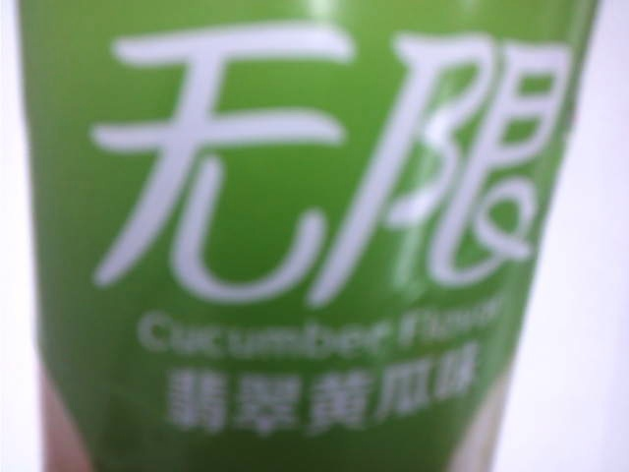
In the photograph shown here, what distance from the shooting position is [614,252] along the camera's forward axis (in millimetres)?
248

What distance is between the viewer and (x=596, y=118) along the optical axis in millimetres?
249

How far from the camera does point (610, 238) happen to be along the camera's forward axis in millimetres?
248

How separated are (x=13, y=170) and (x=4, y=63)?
60 millimetres

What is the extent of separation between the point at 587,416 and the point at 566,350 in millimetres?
37

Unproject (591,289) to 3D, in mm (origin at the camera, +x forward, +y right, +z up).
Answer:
(246, 147, -29)

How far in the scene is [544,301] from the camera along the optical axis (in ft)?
0.804

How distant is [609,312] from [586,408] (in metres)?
0.054

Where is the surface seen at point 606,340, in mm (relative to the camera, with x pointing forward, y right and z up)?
(245, 155, -57)

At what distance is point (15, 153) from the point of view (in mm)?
242

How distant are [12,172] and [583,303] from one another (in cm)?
31.8

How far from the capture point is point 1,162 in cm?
24.2

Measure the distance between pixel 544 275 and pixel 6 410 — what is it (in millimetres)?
298

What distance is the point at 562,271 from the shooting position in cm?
24.6

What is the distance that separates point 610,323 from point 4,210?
33.5 cm

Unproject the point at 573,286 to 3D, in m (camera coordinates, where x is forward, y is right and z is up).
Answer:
(0.246, 0.137, -0.027)

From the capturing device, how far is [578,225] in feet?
0.811

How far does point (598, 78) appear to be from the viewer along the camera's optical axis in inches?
9.84
